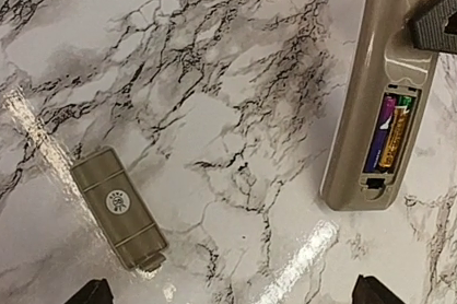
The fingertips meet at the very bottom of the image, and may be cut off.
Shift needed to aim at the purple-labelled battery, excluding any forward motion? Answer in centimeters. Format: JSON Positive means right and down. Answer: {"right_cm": 7.7, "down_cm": -0.1}
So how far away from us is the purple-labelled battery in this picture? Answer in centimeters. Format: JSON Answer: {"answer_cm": 18.0}
